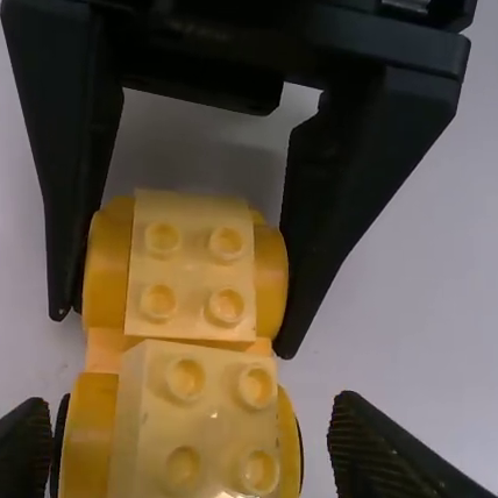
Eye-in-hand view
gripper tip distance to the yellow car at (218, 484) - 13 millimeters
